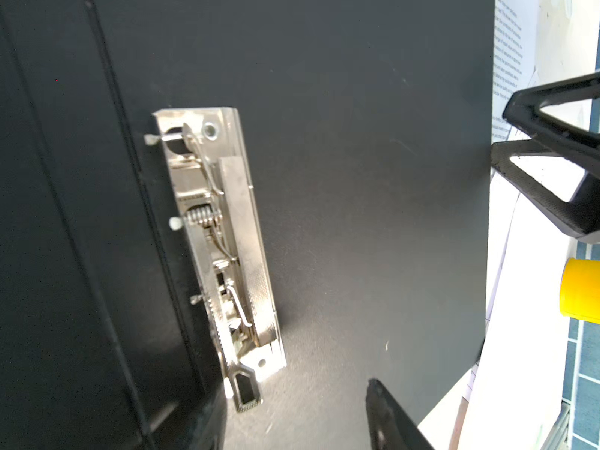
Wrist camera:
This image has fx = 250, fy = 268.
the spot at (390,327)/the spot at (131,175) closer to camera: the spot at (131,175)
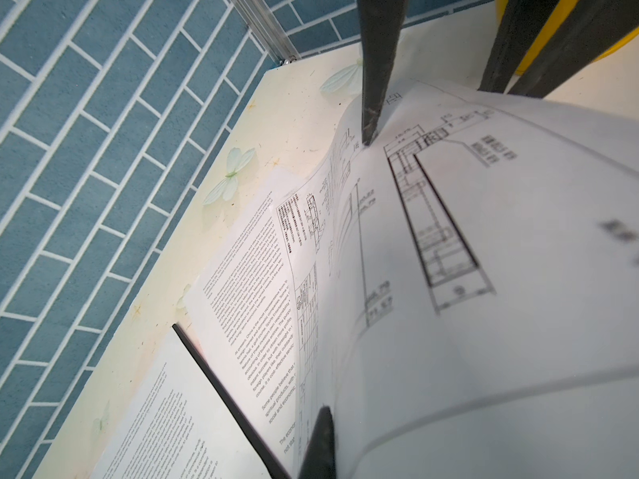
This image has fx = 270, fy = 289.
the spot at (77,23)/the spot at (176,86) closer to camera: the spot at (77,23)
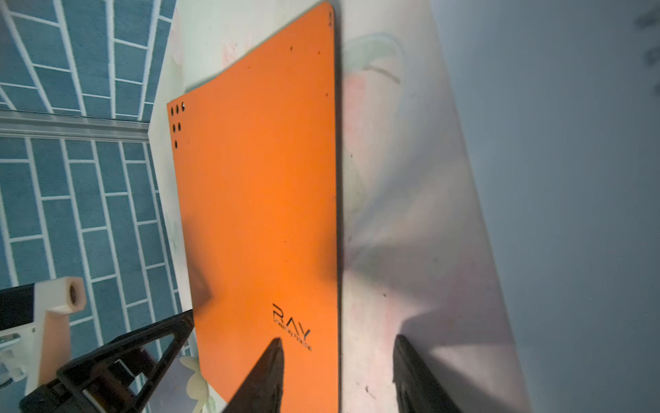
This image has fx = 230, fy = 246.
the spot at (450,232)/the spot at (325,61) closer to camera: the spot at (450,232)
